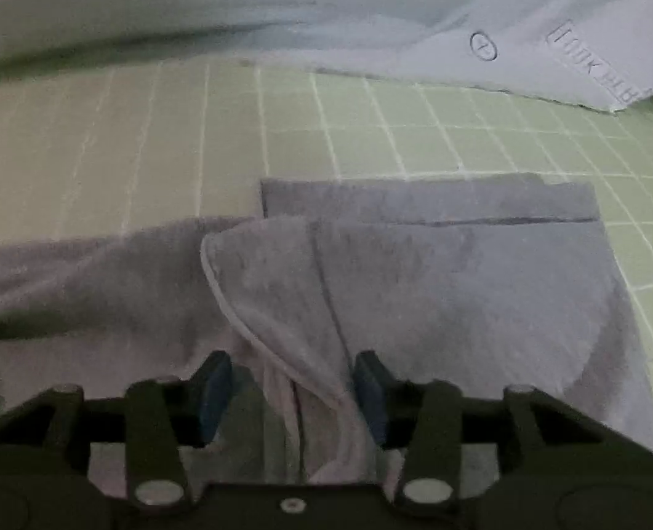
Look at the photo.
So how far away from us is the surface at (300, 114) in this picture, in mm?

292 mm

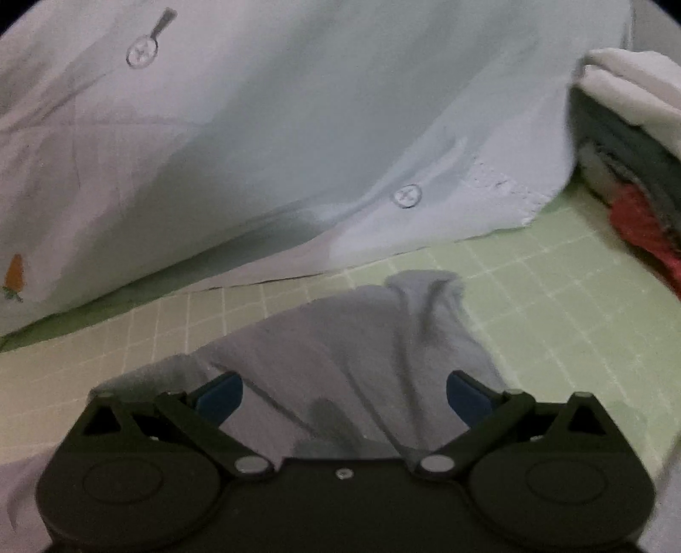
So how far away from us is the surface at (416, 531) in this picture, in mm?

39 mm

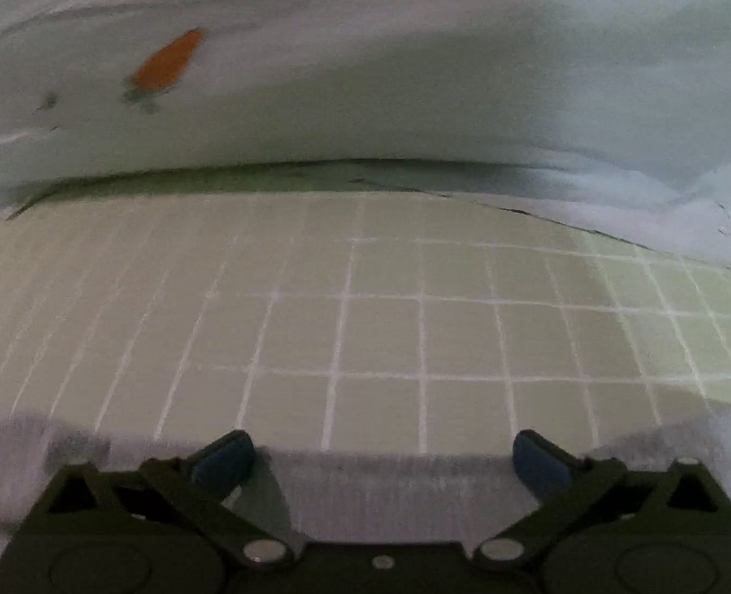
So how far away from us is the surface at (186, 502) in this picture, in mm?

67 mm

